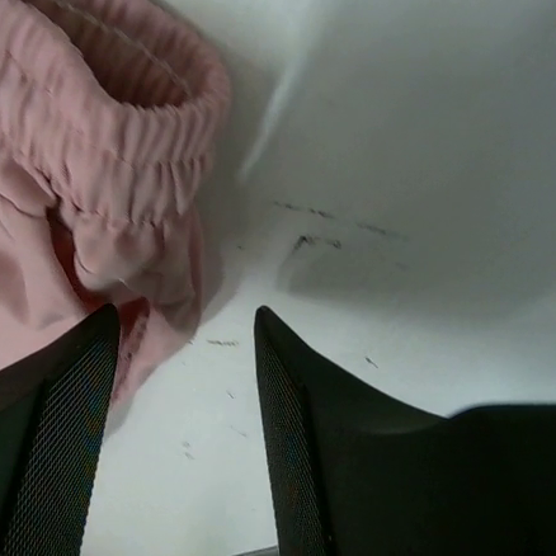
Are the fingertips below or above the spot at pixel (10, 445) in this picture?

above

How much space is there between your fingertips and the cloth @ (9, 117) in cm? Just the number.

7.2

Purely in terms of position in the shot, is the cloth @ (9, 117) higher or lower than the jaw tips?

higher

